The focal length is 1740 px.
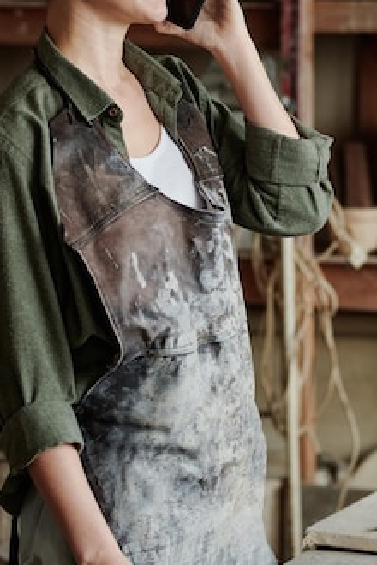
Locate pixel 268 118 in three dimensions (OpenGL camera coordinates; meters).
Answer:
(0.10, 0.21, -2.28)

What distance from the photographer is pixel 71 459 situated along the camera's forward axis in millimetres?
1986

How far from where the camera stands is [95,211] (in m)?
2.08

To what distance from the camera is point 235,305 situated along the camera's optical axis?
2222 mm

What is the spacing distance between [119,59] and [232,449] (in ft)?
1.69

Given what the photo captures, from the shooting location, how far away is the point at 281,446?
4.95 meters

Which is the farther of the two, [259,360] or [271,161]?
[259,360]

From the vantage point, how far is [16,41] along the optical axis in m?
5.10

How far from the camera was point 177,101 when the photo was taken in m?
2.28

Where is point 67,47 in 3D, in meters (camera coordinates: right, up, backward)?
(-0.15, 0.29, -2.16)

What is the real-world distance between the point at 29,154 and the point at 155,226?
0.19m

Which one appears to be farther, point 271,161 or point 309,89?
point 309,89

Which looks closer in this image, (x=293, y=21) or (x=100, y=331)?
(x=100, y=331)

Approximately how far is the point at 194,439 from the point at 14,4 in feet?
10.3

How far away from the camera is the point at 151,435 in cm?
211

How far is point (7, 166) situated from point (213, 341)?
1.13 ft

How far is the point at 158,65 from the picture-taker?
7.53 feet

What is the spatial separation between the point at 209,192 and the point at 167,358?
0.25 meters

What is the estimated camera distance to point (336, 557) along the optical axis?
7.34 feet

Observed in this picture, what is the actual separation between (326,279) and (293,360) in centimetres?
36

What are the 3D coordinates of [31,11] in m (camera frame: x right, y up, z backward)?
(-0.46, 0.80, -5.08)
